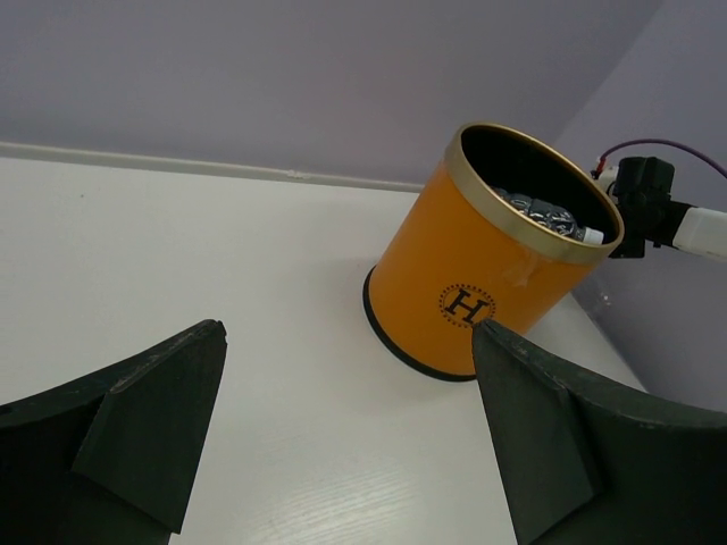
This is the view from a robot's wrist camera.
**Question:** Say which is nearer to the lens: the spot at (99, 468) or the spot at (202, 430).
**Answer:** the spot at (99, 468)

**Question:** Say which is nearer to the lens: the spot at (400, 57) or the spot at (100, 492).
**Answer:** the spot at (100, 492)

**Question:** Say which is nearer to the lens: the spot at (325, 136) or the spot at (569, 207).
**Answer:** the spot at (569, 207)

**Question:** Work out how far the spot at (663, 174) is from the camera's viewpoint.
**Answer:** approx. 0.621 m

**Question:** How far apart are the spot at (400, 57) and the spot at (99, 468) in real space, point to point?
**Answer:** approx. 0.731 m

